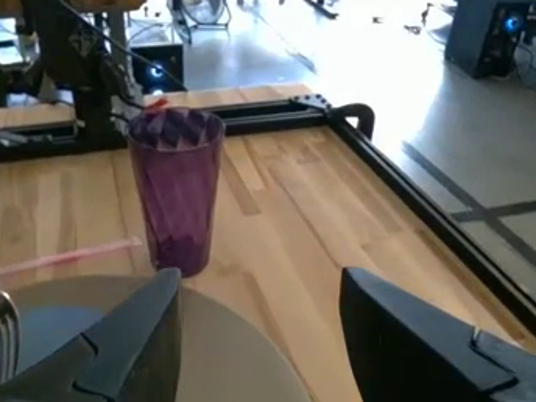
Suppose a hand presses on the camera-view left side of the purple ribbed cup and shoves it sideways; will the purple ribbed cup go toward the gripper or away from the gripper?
toward the gripper
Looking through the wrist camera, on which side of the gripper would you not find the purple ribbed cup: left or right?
right
